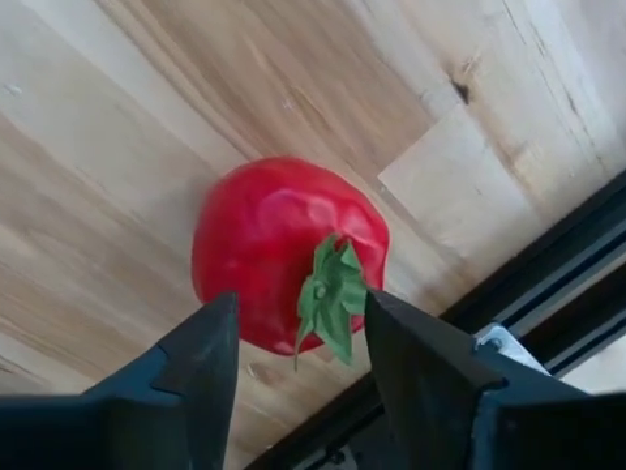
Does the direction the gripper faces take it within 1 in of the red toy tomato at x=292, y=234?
yes

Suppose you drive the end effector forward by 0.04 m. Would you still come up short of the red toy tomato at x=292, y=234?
no

